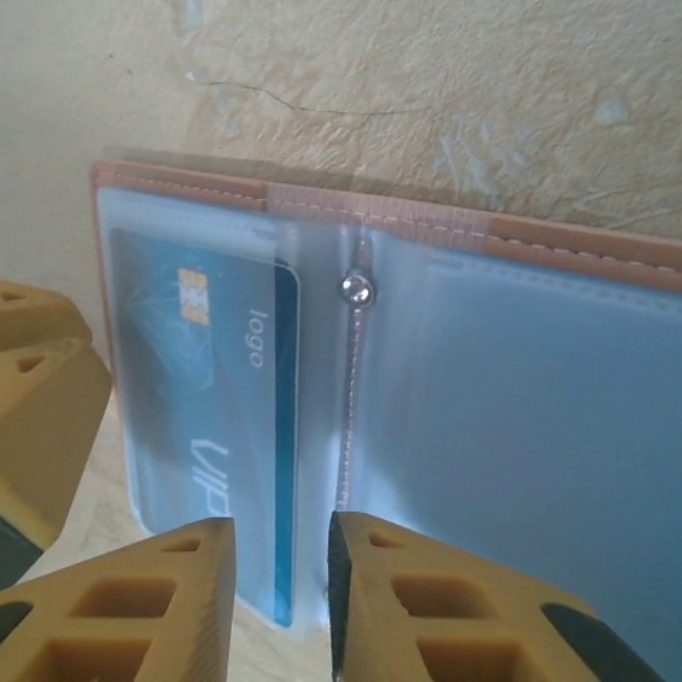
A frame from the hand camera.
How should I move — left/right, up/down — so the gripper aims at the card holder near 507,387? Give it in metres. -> right: 0.034 m, then up: 0.027 m
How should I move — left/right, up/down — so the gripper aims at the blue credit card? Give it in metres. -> left: 0.017 m, then up: 0.023 m
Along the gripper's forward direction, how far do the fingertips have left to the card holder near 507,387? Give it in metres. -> 0.005 m
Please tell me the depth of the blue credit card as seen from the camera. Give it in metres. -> 0.117 m
